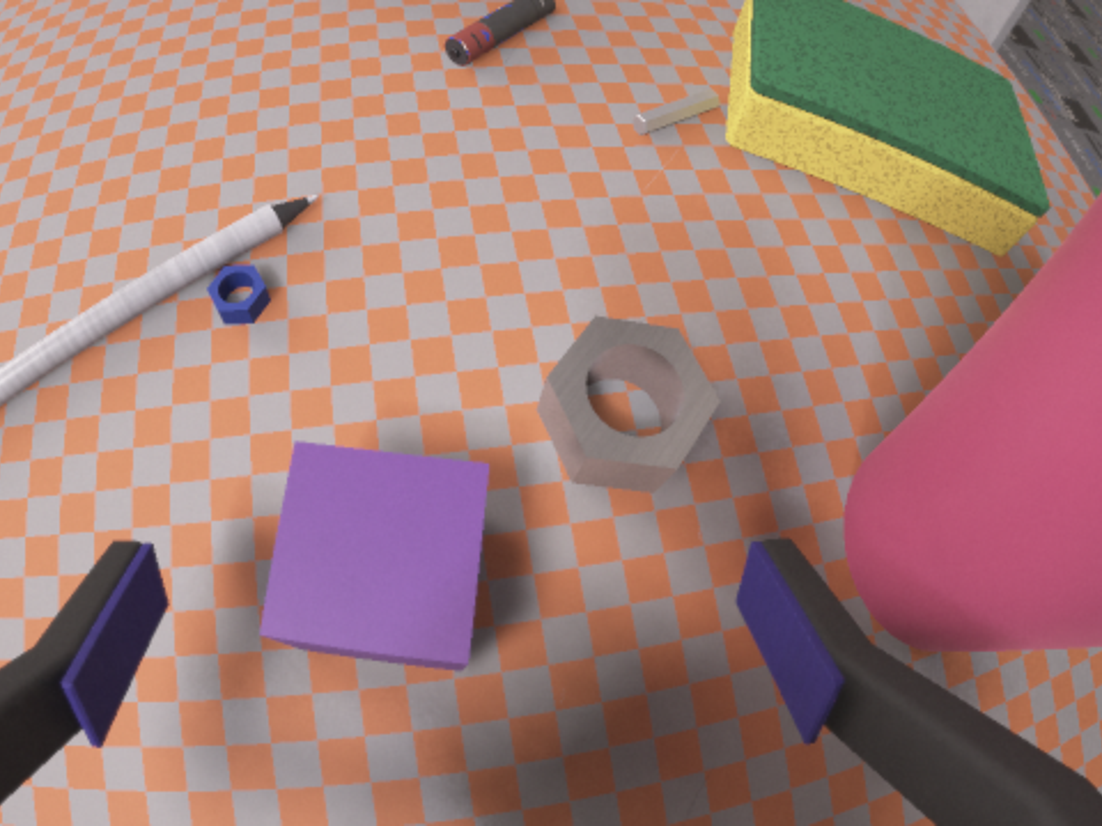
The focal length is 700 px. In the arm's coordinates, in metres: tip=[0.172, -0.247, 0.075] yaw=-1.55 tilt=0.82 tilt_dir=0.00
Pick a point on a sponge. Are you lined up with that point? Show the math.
Sponge: at (885, 118)
Going straight down, the gripper lands at: (450, 606)
Gap right in the image ≈ 0.123 m
Gap up in the image ≈ 0.121 m
Image right, in the arm's axes = (cos(yaw), sin(yaw)) = (cos(-1.55), sin(-1.55)) = (0.021, -1.000)
Image up, in the arm's axes = (-sin(yaw), cos(yaw)) = (1.000, 0.021)
Move = gap right × image right + gap up × image up = 0.123 × (0.021, -1.000) + 0.121 × (1.000, 0.021) = (0.124, -0.120) m
New position = tip + move = (0.172, -0.247) + (0.124, -0.120) = (0.296, -0.367) m
Length of the move = √(0.124² + (-0.120)²) = 0.173 m
Lined up (within 0.02 m)? 0.173 ≥ 0.02, so no
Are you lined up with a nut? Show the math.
Nut: at (641, 368)
Going straight down, the gripper lands at: (450, 606)
Gap right in the image ≈ 0.042 m
Gap up in the image ≈ 0.049 m
Image right, in the arm's axes = (cos(yaw), sin(yaw)) = (cos(-1.55), sin(-1.55)) = (0.021, -1.000)
Image up, in the arm's axes = (-sin(yaw), cos(yaw)) = (1.000, 0.021)
Move = gap right × image right + gap up × image up = 0.042 × (0.021, -1.000) + 0.049 × (1.000, 0.021) = (0.050, -0.041) m
New position = tip + move = (0.172, -0.247) + (0.050, -0.041) = (0.222, -0.288) m
Length of the move = √(0.050² + (-0.041)²) = 0.065 m
Lined up (within 0.02 m)? 0.065 ≥ 0.02, so no
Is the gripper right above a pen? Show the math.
Pen: at (83, 336)
Going straight down, the gripper lands at: (450, 606)
Gap right in the image ≈ -0.090 m
Gap up in the image ≈ 0.060 m
Image right, in the arm's axes = (cos(yaw), sin(yaw)) = (cos(-1.55), sin(-1.55)) = (0.021, -1.000)
Image up, in the arm's axes = (-sin(yaw), cos(yaw)) = (1.000, 0.021)
Move = gap right × image right + gap up × image up = -0.090 × (0.021, -1.000) + 0.060 × (1.000, 0.021) = (0.058, 0.091) m
New position = tip + move = (0.172, -0.247) + (0.058, 0.091) = (0.230, -0.156) m
Length of the move = √(0.058² + 0.091²) = 0.108 m
Lined up (within 0.02 m)? 0.108 ≥ 0.02, so no
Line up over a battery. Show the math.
Battery: at (494, 28)
Going straight down, the gripper lands at: (450, 606)
Gap right in the image ≈ 0.013 m
Gap up in the image ≈ 0.168 m
Image right, in the arm's axes = (cos(yaw), sin(yaw)) = (cos(-1.55), sin(-1.55)) = (0.021, -1.000)
Image up, in the arm's axes = (-sin(yaw), cos(yaw)) = (1.000, 0.021)
Move = gap right × image right + gap up × image up = 0.013 × (0.021, -1.000) + 0.168 × (1.000, 0.021) = (0.168, -0.009) m
New position = tip + move = (0.172, -0.247) + (0.168, -0.009) = (0.340, -0.256) m
Length of the move = √(0.168² + (-0.009)²) = 0.168 m
Lined up to begin with (within 0.02 m)? 0.168 ≥ 0.02, so no
